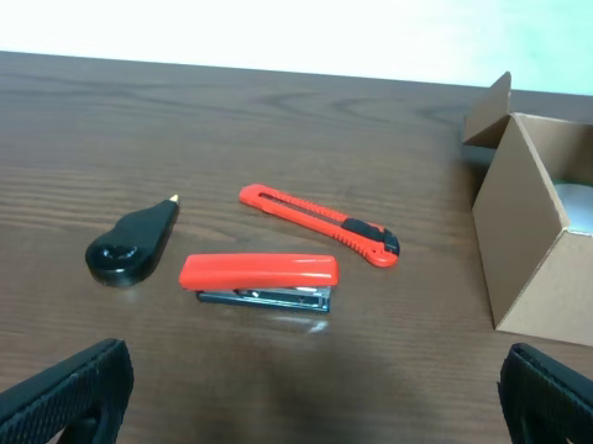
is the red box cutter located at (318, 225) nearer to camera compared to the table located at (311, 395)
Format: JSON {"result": false}
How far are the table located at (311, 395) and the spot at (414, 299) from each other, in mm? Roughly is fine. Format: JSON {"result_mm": 105}
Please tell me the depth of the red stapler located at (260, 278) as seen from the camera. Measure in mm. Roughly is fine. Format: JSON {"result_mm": 257}
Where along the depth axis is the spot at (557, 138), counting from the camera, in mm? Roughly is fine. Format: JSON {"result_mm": 309}
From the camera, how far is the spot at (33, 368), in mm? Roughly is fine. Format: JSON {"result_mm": 242}
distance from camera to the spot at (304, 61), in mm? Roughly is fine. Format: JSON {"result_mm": 581}
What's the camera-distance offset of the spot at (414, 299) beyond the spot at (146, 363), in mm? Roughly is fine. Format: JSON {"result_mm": 43}
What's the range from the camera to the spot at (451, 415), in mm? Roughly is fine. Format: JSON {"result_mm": 228}
